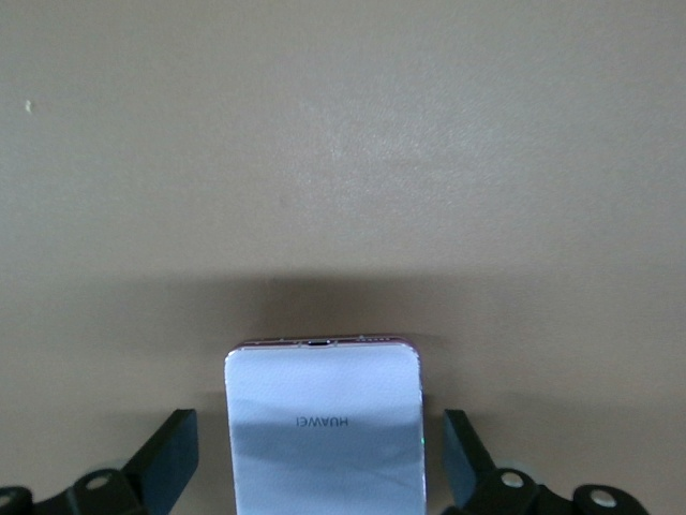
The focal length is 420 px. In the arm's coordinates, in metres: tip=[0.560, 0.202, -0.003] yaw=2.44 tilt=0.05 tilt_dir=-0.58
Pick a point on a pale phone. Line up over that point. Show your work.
Pale phone: at (323, 428)
Spot straight below the gripper: (320, 419)
Gap right in the picture ≈ 0.002 m
Gap up in the picture ≈ 0.001 m
Picture right, in the arm's axes = (cos(yaw), sin(yaw)) = (cos(2.44), sin(2.44)) = (-0.764, 0.645)
Picture up, in the arm's axes = (-sin(yaw), cos(yaw)) = (-0.645, -0.764)
Move = gap right × picture right + gap up × picture up = 0.002 × (-0.764, 0.645) + 0.001 × (-0.645, -0.764) = (-0.002, 0.001) m
New position = tip + move = (0.560, 0.202) + (-0.002, 0.001) = (0.558, 0.203) m
Distance to move = √((-0.002)² + 0.001²) = 0.002 m
Already lined up (within 0.02 m)? 0.002 < 0.02, so yes
